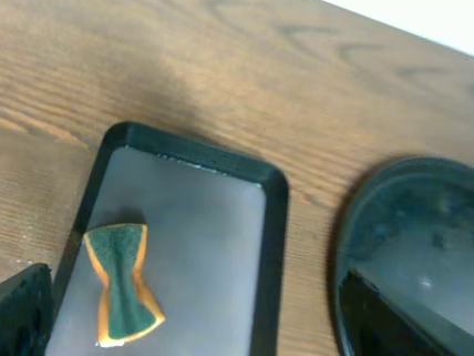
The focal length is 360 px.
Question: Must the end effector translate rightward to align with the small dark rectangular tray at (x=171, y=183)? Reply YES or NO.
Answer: NO

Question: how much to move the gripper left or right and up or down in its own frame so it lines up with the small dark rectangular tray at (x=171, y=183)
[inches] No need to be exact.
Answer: Left by 1 inch / down by 4 inches

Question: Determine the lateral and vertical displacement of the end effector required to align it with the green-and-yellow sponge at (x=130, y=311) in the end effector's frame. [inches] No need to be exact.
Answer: Left by 2 inches, then down by 6 inches

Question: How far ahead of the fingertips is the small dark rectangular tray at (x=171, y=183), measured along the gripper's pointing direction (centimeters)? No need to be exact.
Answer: Around 24 centimeters

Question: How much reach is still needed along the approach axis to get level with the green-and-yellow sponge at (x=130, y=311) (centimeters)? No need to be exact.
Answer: Around 13 centimeters

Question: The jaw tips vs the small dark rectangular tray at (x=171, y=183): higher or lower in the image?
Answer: Lower

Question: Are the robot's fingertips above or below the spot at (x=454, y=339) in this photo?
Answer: Above

